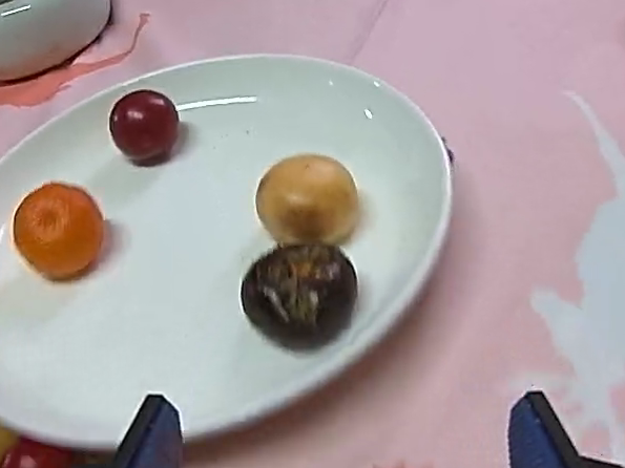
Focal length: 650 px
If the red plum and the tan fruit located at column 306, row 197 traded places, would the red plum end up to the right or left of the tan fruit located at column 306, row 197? Right.
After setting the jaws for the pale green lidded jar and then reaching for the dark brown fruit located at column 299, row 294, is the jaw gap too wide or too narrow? Too wide.
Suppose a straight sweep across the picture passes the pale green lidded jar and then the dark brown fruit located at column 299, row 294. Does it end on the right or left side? Right.
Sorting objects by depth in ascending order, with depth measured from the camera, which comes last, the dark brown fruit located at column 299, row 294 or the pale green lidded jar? The pale green lidded jar.
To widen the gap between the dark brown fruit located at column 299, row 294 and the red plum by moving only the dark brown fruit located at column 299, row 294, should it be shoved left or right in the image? Right.
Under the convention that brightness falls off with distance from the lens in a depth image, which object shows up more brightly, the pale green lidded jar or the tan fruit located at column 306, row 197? The tan fruit.
